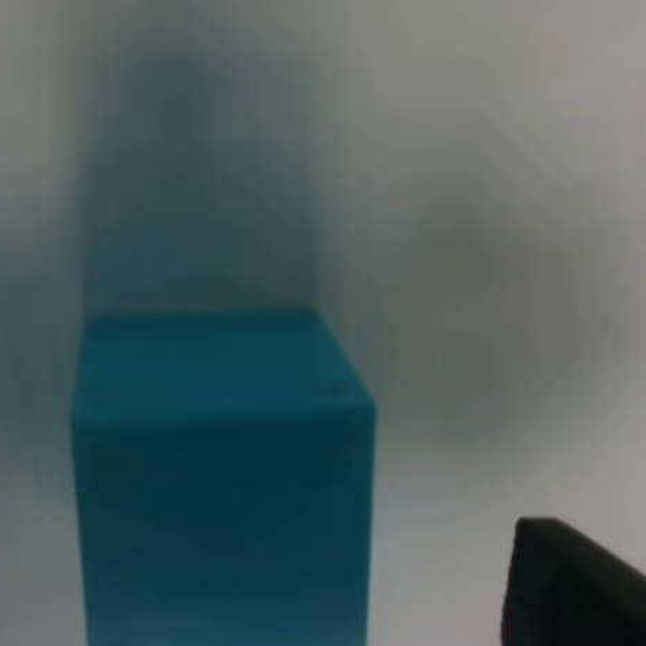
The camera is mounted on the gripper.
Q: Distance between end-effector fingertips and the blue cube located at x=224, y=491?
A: About 1.7 cm.
